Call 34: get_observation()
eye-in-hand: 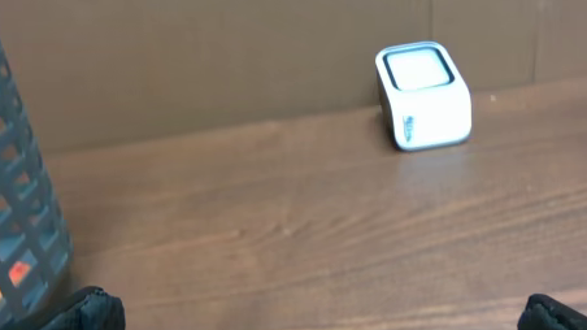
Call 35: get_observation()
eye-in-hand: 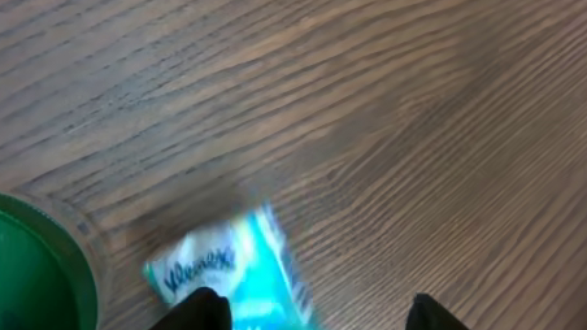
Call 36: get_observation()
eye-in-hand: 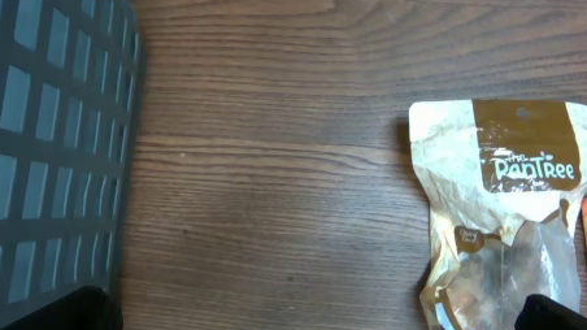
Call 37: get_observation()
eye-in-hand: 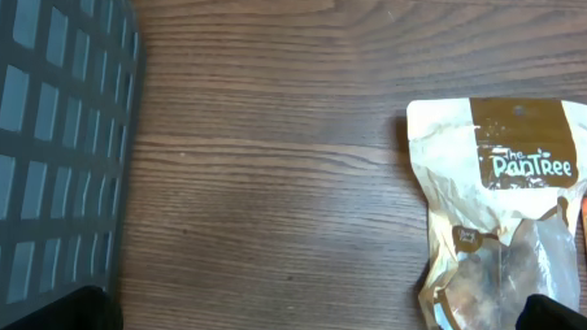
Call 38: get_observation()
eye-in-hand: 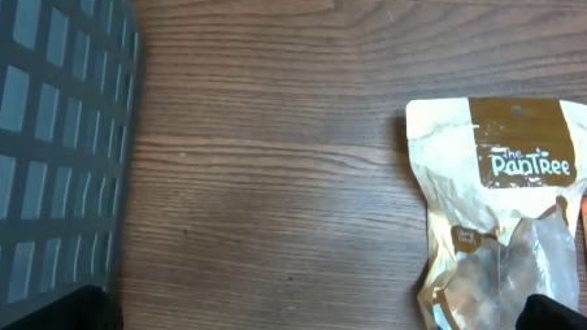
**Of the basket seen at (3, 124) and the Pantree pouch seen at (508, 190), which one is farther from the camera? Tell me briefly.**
That's the Pantree pouch.

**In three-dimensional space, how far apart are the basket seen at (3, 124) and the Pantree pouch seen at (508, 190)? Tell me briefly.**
Close to 27.5 centimetres.

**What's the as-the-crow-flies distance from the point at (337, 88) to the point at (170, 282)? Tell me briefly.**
They're about 19.8 centimetres apart.

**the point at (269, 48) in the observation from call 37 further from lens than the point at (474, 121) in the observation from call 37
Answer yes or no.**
Yes

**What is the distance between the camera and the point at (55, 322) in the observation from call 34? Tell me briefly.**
Approximately 7.9 centimetres.

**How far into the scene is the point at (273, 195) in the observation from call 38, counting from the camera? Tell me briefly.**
The camera is 33.0 centimetres from the point at (273, 195) in the observation from call 38.

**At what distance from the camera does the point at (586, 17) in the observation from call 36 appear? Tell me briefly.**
Roughly 32.7 centimetres from the viewpoint.

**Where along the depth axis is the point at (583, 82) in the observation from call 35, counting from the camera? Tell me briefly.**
Maybe 27.0 centimetres.

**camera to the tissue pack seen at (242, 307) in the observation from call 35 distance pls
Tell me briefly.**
18.0 centimetres from the camera.

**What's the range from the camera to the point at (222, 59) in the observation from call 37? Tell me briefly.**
The camera is 34.6 centimetres from the point at (222, 59) in the observation from call 37.

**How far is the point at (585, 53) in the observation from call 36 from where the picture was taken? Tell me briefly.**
It's 32.4 centimetres away.

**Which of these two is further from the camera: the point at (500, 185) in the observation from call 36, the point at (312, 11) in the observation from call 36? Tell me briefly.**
The point at (312, 11) in the observation from call 36 is further.

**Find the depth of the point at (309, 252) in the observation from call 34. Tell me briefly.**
Its depth is about 36.9 centimetres.

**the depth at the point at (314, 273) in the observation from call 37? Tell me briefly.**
Its depth is about 32.0 centimetres.

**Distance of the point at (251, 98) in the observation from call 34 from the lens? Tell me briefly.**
The point at (251, 98) in the observation from call 34 sits about 63.6 centimetres away.

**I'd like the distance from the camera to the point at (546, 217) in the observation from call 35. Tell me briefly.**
I'd estimate 25.1 centimetres.

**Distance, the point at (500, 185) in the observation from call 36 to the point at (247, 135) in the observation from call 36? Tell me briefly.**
My estimate is 18.8 centimetres.

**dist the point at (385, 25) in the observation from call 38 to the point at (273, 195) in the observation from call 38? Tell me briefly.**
Around 16.4 centimetres, point to point.

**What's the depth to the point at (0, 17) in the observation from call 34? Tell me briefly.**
The camera is 59.8 centimetres from the point at (0, 17) in the observation from call 34.

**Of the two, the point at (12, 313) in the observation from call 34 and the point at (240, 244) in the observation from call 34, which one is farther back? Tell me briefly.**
The point at (240, 244) in the observation from call 34, it's more distant.

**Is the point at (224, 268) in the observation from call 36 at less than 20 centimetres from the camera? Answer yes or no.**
No

